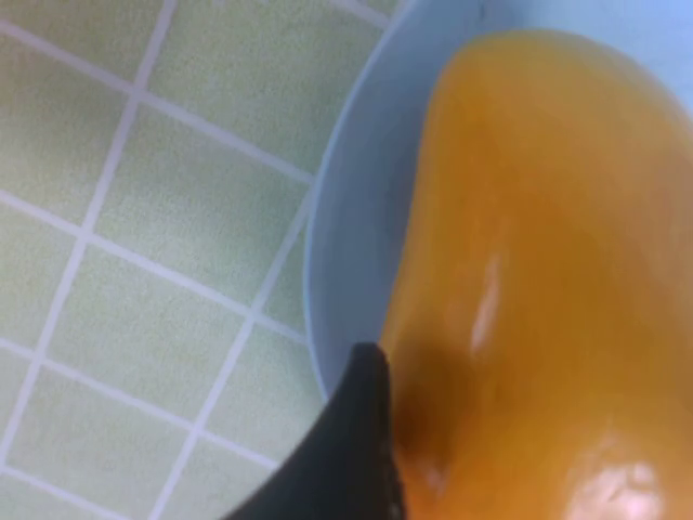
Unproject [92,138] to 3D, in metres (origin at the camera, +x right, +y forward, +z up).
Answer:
(-0.068, 0.178, 0.037)

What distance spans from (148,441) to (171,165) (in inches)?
3.36

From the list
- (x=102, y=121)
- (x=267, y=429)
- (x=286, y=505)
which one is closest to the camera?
(x=286, y=505)

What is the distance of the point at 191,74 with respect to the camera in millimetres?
171

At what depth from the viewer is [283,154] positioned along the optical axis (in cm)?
17.5

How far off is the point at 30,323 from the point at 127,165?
0.057 meters

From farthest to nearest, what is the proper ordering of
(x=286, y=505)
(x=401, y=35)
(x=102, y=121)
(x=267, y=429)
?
(x=267, y=429) > (x=102, y=121) > (x=401, y=35) > (x=286, y=505)

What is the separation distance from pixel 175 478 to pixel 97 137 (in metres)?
0.105

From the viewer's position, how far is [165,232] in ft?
0.602

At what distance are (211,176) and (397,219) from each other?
5.2 centimetres

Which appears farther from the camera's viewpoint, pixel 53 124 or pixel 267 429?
pixel 267 429

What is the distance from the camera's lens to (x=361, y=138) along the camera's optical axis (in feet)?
0.532

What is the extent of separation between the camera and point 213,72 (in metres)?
0.171

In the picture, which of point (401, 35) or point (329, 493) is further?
point (401, 35)

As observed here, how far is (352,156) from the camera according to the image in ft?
0.537

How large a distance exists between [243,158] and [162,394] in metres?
0.076

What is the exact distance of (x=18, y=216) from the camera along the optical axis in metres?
0.185

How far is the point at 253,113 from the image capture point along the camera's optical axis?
0.173 metres

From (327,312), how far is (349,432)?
0.304 ft

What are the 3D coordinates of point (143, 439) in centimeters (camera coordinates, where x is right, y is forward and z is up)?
(-6.1, 20.2, -5.1)

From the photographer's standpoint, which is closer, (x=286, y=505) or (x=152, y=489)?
(x=286, y=505)

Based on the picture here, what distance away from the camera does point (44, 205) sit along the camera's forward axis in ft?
0.604

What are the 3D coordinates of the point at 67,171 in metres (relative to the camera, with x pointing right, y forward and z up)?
(-0.076, 0.181, 0.028)
